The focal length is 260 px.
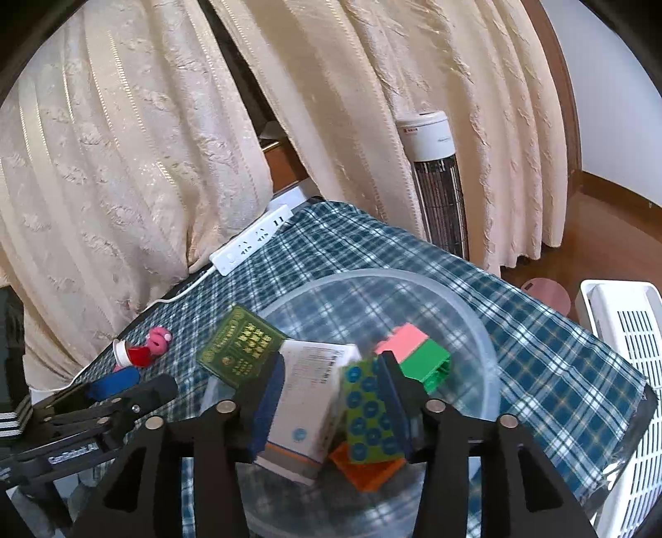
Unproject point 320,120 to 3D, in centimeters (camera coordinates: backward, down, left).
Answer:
(-45.8, -36.5, 2.6)

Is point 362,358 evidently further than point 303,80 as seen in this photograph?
No

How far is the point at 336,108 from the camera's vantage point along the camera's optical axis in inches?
15.86

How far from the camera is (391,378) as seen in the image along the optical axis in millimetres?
95

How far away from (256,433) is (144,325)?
0.57 m

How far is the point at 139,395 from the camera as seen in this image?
111 mm

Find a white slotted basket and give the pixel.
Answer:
[629,352]

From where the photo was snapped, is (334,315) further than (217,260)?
No

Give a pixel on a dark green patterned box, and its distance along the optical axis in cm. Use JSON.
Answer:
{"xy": [240, 348], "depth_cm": 19.7}

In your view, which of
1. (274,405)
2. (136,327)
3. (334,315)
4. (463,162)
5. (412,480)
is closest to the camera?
(274,405)

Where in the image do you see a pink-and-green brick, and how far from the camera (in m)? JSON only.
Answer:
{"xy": [418, 352], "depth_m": 0.151}

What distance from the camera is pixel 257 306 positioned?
32.4 cm

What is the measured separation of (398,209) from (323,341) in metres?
0.39

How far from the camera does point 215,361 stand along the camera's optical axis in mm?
184

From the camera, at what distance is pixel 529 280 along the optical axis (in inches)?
37.07

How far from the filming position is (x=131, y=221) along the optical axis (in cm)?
35.8

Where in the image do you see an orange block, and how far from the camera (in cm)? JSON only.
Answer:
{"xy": [368, 472], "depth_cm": 11.4}

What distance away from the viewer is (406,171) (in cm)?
45.0

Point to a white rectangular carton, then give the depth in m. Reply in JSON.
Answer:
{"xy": [310, 397], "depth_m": 0.155}

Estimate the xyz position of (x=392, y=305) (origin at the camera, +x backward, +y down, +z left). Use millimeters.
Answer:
(-232, 13, -56)

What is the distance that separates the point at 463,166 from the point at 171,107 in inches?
30.74

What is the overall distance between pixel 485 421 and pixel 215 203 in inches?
17.89

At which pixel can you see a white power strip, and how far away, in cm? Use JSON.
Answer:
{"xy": [248, 244], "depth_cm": 46.3}
